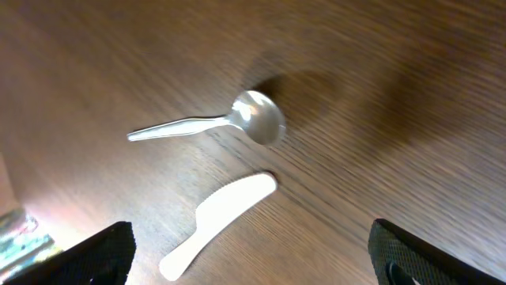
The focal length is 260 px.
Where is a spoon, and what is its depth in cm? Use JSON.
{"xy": [247, 119], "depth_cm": 12.4}
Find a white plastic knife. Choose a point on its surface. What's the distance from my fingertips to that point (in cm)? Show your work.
Where the fingertips would meet: pixel (251, 234), depth ~ 9.5 cm
White plastic knife: pixel (229, 202), depth ~ 16.2 cm
Ahead = object depth - fingertip depth = 16.2 - 9.5 = 6.7 cm
Right of the fingertips ~ -1.5 cm
Down from the fingertips ~ 0.3 cm
Total distance = sqrt(ahead**2 + right**2 + down**2) = sqrt(6.7**2 + (-1.5)**2 + 0.3**2) = 6.9 cm
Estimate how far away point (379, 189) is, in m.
0.112
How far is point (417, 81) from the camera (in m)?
0.091
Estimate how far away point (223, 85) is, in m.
0.135
